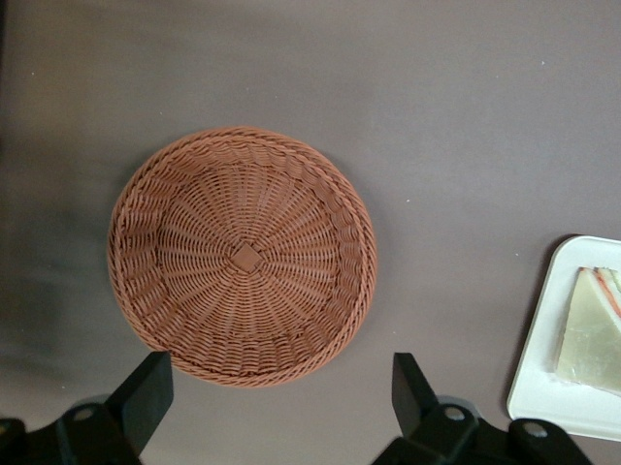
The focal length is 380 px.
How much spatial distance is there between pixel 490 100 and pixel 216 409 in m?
0.515

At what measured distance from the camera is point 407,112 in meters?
0.423

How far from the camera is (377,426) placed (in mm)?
511

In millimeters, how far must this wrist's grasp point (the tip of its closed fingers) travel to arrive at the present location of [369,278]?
255

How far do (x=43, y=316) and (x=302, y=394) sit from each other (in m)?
0.350

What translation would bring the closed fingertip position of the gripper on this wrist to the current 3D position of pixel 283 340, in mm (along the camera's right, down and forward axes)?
(-24, 75, 300)

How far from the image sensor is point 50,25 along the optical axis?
40.7 cm

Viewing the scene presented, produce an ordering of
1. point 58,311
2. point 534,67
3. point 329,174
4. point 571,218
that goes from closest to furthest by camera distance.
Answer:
point 329,174
point 534,67
point 571,218
point 58,311

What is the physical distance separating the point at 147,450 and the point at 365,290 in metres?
0.394

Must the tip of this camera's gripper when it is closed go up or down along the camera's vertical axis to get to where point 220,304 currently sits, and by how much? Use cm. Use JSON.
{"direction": "down", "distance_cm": 3.0}

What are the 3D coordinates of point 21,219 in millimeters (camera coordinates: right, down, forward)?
(-353, -22, 453)

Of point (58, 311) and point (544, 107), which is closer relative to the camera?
point (544, 107)

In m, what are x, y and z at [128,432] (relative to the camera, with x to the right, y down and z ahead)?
(-0.056, 0.059, 0.114)

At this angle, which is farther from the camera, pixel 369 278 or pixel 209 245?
pixel 209 245

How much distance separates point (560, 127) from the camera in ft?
1.393

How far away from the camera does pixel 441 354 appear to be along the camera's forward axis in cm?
48.7

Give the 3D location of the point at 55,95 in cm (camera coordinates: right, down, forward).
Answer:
(-29.1, -16.1, 42.2)

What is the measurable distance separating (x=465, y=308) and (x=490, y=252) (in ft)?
0.253

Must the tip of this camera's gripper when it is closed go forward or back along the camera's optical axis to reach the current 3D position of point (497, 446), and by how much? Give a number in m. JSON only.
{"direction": "back", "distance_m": 0.066}

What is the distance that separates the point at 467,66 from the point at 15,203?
549 mm

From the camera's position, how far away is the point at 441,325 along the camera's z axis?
1.569 feet

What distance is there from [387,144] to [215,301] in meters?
0.278

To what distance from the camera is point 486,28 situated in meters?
0.403

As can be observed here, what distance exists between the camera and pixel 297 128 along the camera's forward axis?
42.7 centimetres

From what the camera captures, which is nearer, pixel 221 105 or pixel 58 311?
pixel 221 105

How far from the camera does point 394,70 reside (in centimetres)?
41.3

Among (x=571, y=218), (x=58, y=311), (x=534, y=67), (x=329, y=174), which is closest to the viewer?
(x=329, y=174)
